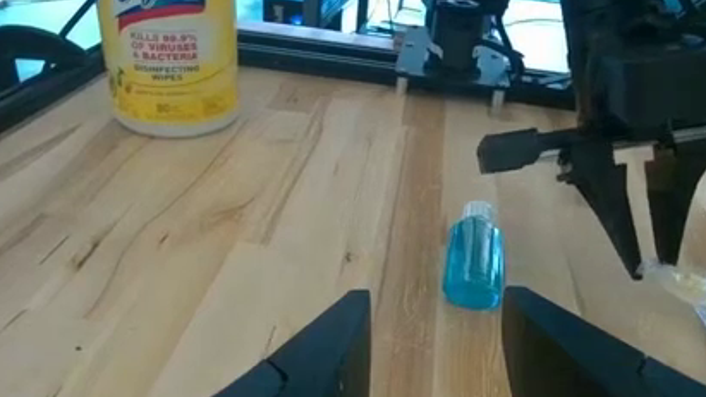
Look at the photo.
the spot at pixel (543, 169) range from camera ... 48.2 centimetres.
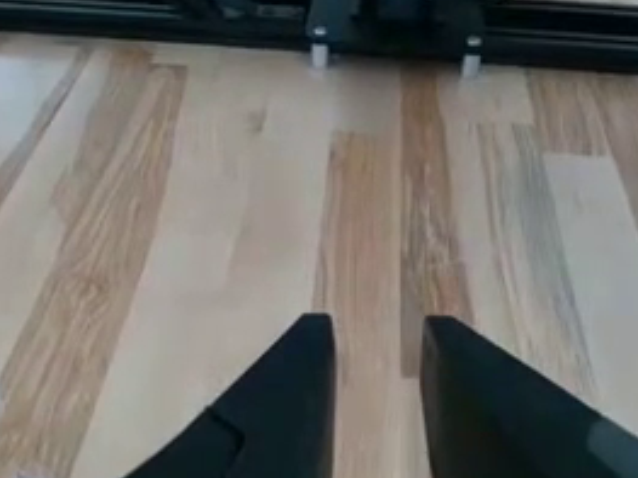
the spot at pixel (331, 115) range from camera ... 51.4 centimetres.
